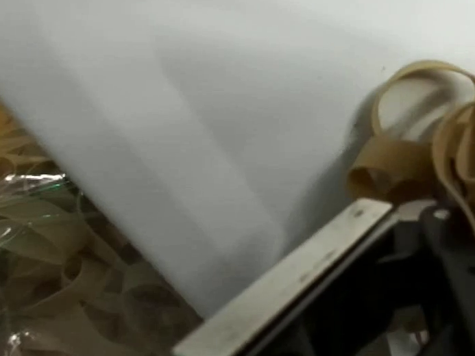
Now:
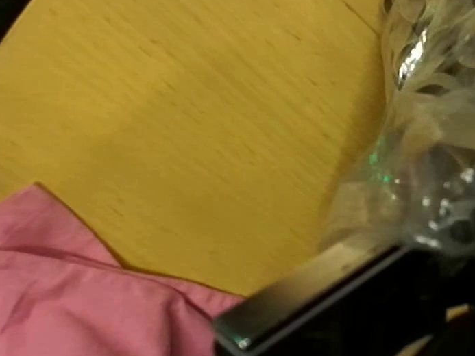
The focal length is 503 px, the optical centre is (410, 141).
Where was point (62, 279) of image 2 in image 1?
out of view
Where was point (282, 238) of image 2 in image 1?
out of view
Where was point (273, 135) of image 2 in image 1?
out of view
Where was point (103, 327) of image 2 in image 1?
out of view
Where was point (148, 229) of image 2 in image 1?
out of view
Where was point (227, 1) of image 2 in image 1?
out of view
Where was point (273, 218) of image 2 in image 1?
out of view
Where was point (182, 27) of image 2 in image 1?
out of view
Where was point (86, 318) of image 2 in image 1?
out of view
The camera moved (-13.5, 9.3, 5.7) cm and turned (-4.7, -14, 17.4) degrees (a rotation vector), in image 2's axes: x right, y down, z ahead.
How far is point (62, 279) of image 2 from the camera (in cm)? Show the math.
Same point in image 1: out of view, so can't triangulate
Depth by eye ≈ 28.8 cm
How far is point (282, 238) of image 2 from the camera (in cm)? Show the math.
Same point in image 1: out of view, so can't triangulate
Depth by eye ≈ 32.2 cm
